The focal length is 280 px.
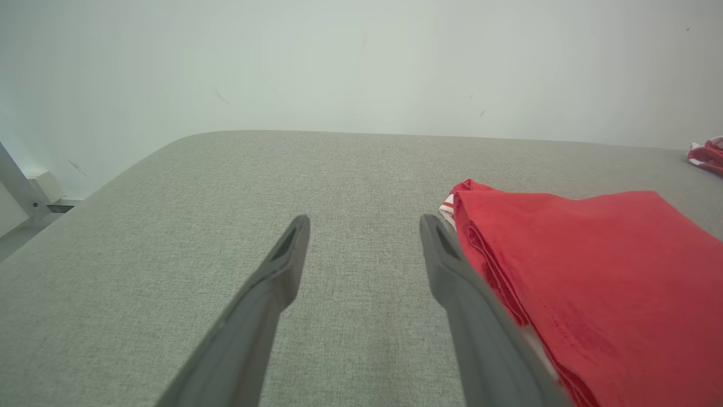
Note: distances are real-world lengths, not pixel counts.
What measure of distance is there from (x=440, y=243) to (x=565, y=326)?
12.3 centimetres

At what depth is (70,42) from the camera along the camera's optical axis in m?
0.53

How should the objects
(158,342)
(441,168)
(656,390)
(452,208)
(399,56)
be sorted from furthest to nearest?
(399,56)
(441,168)
(452,208)
(158,342)
(656,390)

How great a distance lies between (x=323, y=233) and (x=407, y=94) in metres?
0.47

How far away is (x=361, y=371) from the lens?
0.537 ft

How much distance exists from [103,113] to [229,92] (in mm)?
317

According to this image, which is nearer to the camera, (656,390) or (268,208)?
(656,390)

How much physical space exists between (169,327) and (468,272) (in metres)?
0.20

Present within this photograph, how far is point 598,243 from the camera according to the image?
0.660 feet

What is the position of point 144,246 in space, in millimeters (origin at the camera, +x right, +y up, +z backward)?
(-190, -26, -232)

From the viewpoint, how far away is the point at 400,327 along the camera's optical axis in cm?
18.2

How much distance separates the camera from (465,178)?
1.046 ft

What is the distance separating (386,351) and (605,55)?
0.74 m

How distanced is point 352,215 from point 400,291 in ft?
0.30

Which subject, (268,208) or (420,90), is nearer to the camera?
(268,208)

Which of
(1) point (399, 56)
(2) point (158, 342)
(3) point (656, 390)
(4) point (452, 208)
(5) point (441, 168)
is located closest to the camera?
(3) point (656, 390)

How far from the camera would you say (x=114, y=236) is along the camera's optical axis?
0.24 m

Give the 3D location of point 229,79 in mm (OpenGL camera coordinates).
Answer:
(-286, 295, -576)

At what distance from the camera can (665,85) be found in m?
0.56

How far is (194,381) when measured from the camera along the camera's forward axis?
0.172 ft

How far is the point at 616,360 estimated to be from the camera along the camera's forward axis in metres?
0.13

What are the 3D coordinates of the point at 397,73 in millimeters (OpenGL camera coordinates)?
(72, 303, -572)

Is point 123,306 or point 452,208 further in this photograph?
point 452,208
